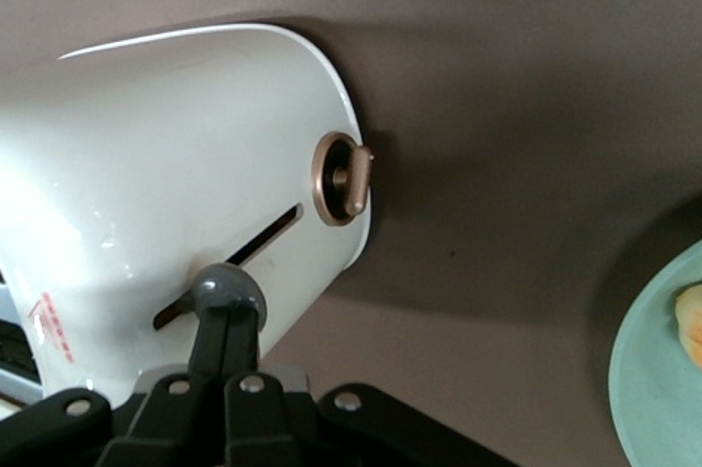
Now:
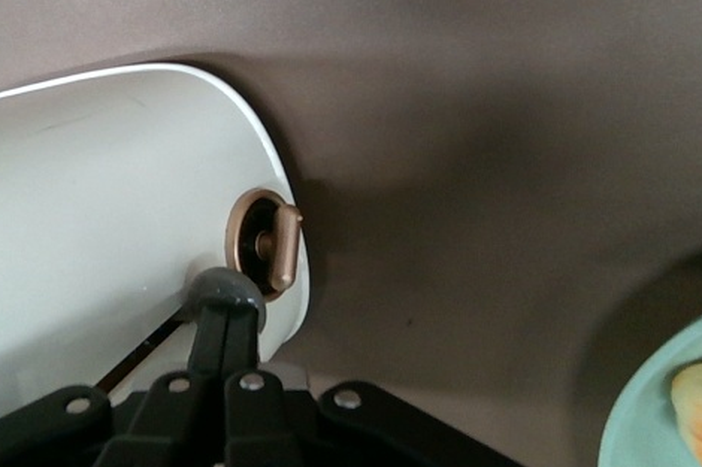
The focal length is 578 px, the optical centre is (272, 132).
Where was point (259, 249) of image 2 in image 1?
[335, 183]
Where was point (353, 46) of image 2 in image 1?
[419, 12]
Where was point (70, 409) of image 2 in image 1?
on the gripper
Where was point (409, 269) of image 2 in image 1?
[456, 206]
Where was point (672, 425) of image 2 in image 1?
[675, 337]
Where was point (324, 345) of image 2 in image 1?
[375, 274]
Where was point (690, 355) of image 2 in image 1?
[693, 278]
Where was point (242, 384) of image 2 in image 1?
on the gripper
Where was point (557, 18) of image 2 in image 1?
out of view
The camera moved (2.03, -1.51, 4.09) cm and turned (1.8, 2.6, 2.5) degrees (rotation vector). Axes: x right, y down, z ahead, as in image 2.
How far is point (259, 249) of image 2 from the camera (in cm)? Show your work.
Same point in image 1: (335, 183)
Lens distortion: small
With the camera's turn undone = (335, 183) rotated by (-1.8, -2.6, -2.5) degrees = (311, 199)
Parallax in x = 311 - 259 = 52 px
Pixels from centre = 311 - 272 = 39 px
Depth = (focal length * move right - pixels from centre * move ahead) / parallax = (578 * 2.03 - 39 * 4.09) / 52 = (1173.34 - 159.51) / 52 = 1013.83 / 52 = 19.5 cm
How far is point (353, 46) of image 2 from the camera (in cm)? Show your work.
Same point in image 1: (419, 12)
Lens distortion: small
With the camera's turn undone = (419, 12) rotated by (-1.8, -2.6, -2.5) degrees = (386, 26)
Parallax in x = 386 - 353 = 33 px
Pixels from centre = 386 - 272 = 114 px
Depth = (focal length * move right - pixels from centre * move ahead) / parallax = (578 * 2.03 - 114 * 4.09) / 33 = (1173.34 - 466.26) / 33 = 707.08 / 33 = 21.4 cm
